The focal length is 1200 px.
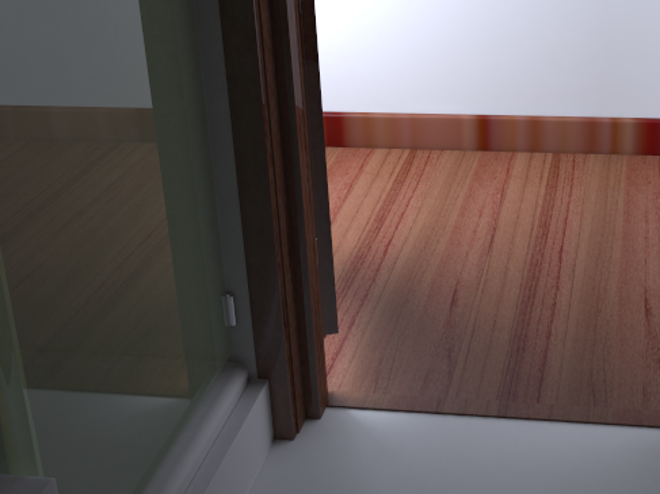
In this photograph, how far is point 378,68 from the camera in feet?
11.8

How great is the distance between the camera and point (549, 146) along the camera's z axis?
11.6ft

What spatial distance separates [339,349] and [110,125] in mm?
1022

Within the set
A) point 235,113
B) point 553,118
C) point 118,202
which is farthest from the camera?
point 553,118

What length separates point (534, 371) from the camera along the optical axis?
2.41m

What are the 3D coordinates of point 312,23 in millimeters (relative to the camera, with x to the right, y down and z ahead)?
(-30, -391, 2097)

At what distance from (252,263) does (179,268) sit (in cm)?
22

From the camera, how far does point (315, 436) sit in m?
2.27

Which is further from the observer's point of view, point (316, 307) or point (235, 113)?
point (316, 307)

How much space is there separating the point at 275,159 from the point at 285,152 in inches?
1.7

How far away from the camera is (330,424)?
231cm

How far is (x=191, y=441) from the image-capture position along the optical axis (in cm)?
199

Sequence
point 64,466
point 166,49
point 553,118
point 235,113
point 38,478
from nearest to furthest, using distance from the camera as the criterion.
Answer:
point 38,478
point 64,466
point 166,49
point 235,113
point 553,118

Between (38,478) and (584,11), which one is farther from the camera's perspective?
(584,11)

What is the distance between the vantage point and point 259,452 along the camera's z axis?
2191 millimetres

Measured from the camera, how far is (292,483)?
7.03 feet

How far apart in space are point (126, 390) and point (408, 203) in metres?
1.62

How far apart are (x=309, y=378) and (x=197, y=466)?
373mm

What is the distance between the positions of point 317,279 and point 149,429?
1.72 feet

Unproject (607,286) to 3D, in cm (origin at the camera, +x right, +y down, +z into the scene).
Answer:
(64, 9, 273)

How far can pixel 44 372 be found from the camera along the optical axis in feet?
4.97

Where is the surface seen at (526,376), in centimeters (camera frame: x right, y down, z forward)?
(39, 26, 240)

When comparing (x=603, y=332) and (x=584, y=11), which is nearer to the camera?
(x=603, y=332)
